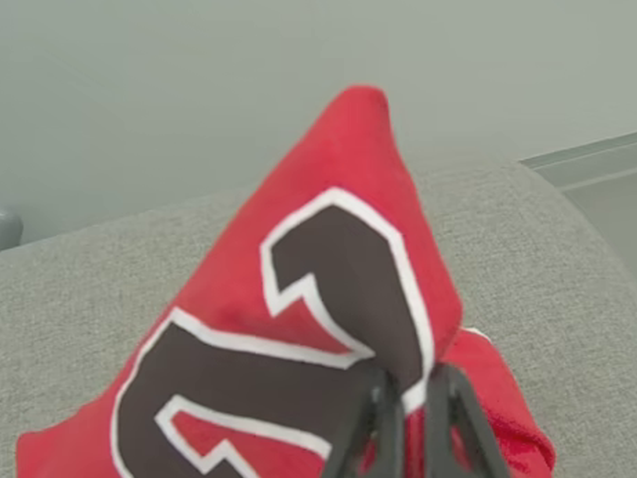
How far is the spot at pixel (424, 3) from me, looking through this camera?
About 67.0 centimetres.
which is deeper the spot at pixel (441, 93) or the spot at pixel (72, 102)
The spot at pixel (441, 93).
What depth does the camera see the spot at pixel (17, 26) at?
About 59.2 centimetres.
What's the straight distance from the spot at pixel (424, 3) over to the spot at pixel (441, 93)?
About 10.3 centimetres.
